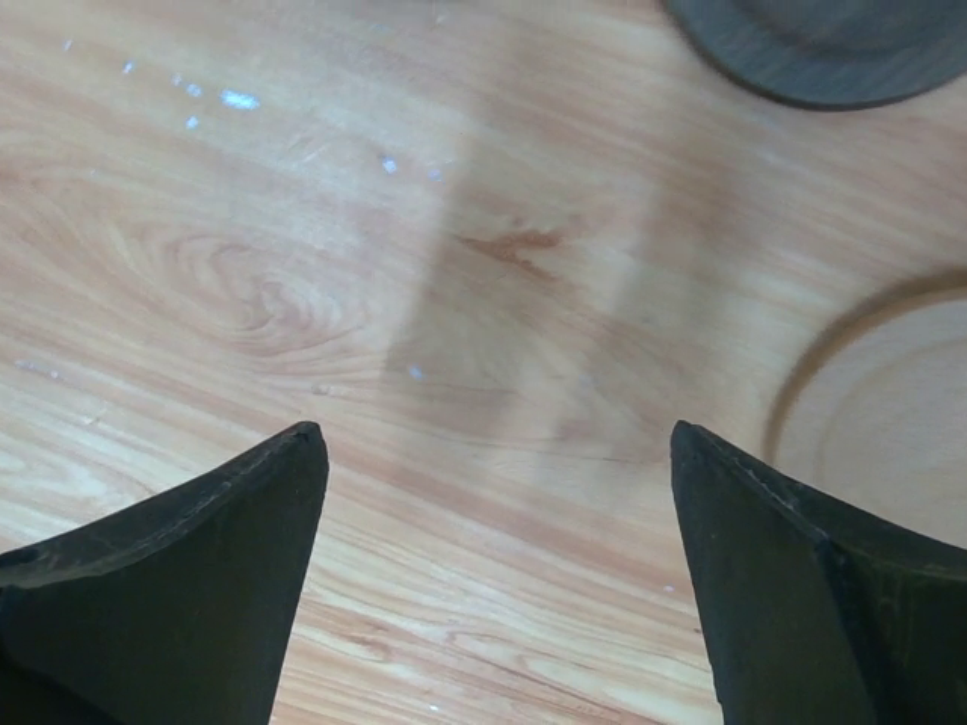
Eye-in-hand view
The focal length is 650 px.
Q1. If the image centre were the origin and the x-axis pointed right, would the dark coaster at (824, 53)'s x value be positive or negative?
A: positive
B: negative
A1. A: positive

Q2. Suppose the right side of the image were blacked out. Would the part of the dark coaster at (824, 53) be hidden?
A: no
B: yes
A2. B: yes

